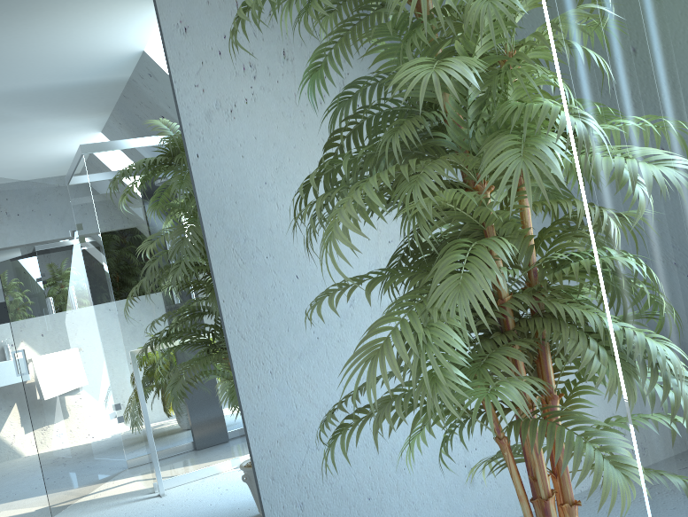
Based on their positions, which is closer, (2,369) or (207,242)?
(2,369)

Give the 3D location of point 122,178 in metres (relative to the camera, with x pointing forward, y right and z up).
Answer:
(2.53, -0.71, 0.26)

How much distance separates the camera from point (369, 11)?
291 cm

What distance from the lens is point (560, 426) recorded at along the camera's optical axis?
162 centimetres

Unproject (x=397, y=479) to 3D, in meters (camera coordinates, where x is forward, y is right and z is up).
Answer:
(2.80, 0.19, -0.79)

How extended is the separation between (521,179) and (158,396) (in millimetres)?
1386

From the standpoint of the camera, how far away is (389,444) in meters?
2.81

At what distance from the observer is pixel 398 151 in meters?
1.80

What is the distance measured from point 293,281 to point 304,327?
0.16 metres

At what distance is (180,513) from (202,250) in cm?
85

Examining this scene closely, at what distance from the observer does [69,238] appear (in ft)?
8.01

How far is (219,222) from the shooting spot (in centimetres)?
263

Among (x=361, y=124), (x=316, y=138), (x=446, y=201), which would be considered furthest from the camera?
(x=316, y=138)

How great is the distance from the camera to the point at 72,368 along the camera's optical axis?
2406 millimetres

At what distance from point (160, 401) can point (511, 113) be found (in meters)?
1.54

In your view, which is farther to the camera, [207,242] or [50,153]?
[207,242]

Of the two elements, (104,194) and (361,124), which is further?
(104,194)

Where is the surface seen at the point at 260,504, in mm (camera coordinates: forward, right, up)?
(2607, -279, -822)

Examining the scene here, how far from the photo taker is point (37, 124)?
2.44 m

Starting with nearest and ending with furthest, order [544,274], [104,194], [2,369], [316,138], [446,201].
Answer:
[446,201]
[544,274]
[2,369]
[104,194]
[316,138]

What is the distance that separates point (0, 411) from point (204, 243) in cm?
81

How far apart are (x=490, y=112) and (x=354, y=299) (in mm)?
1249

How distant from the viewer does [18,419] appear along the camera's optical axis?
2329 millimetres
